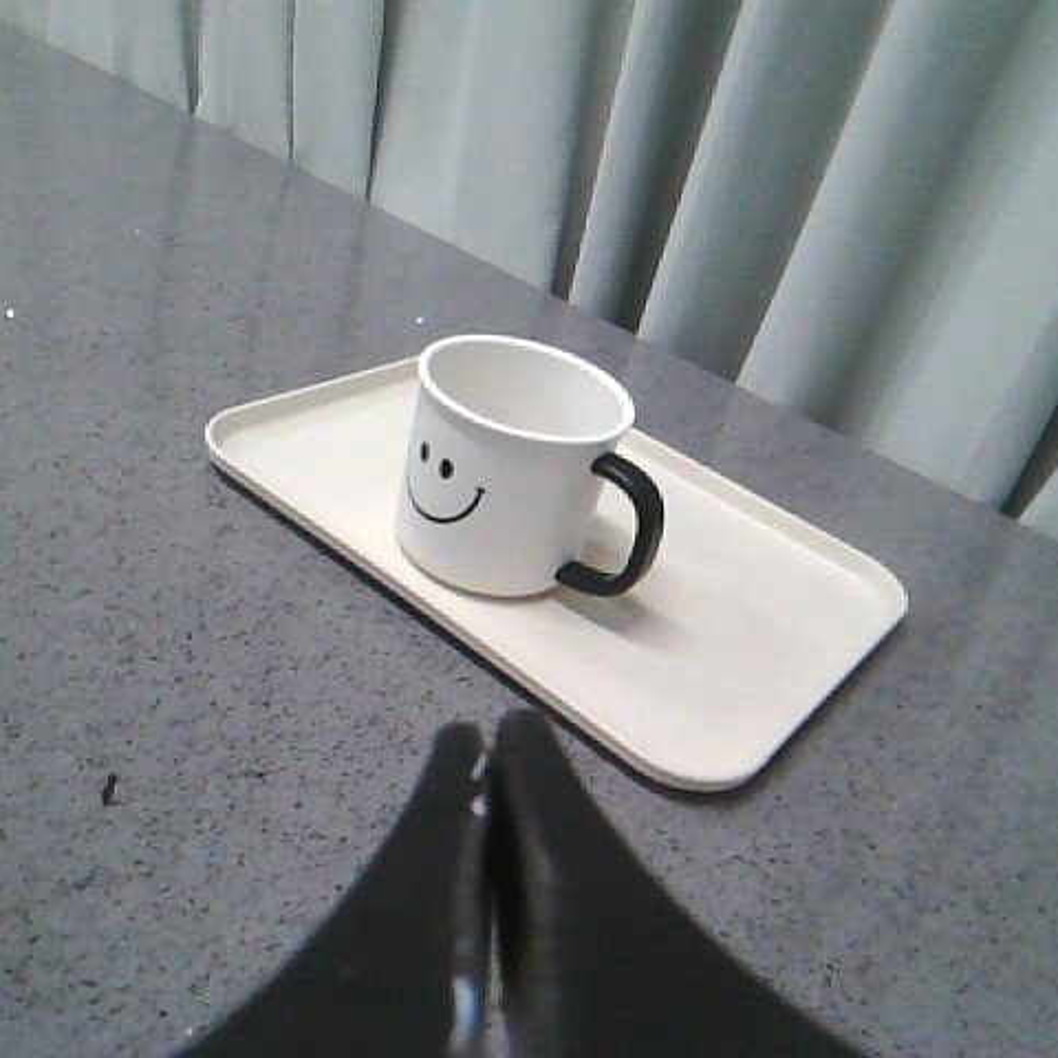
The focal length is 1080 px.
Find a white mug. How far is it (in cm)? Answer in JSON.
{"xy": [474, 439], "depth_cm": 42.6}
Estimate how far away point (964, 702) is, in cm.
48.8
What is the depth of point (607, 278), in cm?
79.8
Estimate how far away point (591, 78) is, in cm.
75.9
